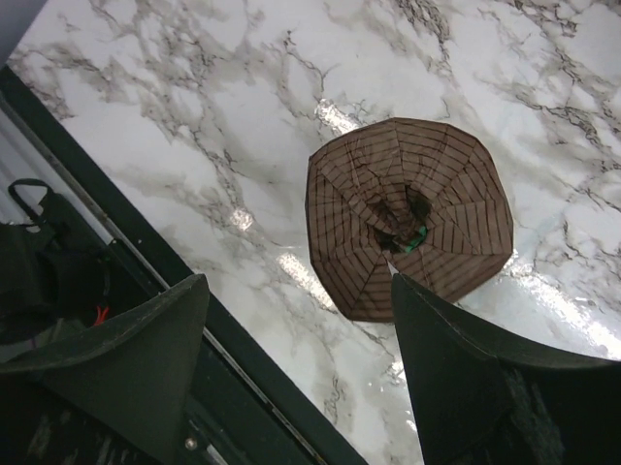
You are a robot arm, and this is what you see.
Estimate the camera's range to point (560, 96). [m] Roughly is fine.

0.28 m or so.

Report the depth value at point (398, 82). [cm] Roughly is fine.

31 cm.

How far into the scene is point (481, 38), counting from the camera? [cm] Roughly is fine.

I'd say 30 cm.

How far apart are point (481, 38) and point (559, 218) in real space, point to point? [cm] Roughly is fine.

~15 cm

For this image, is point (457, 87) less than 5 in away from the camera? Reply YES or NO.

NO

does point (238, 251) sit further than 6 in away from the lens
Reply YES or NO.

YES

